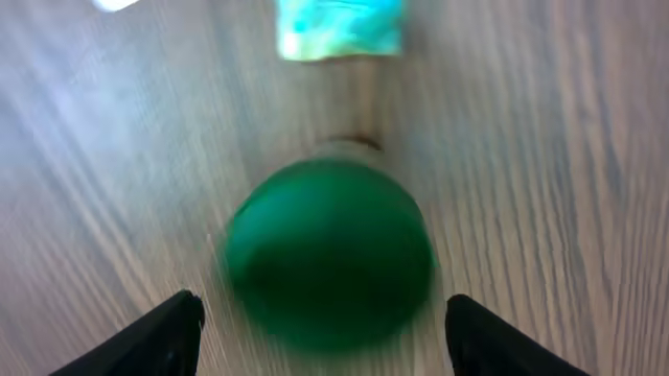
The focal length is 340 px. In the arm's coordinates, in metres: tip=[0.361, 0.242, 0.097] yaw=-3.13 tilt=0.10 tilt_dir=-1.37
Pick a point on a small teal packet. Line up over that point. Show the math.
Small teal packet: pixel (326, 27)
Where the gripper would land: (336, 189)
Error right in the picture ≈ -0.004 m
Error up in the picture ≈ 0.080 m
Picture right, in the arm's axes = (cos(yaw), sin(yaw)) = (cos(-3.13), sin(-3.13)) = (-1.000, -0.012)
Picture up, in the arm's axes = (-sin(yaw), cos(yaw)) = (0.012, -1.000)
Move = error right × picture right + error up × picture up = -0.004 × (-1.000, -0.012) + 0.080 × (0.012, -1.000) = (0.005, -0.080) m
New position = tip + move = (0.361, 0.242) + (0.005, -0.080) = (0.366, 0.162) m
Length of the move = √(0.005² + (-0.080)²) = 0.080 m
Lined up before moving (within 0.02 m)? 0.080 ≥ 0.02, so no
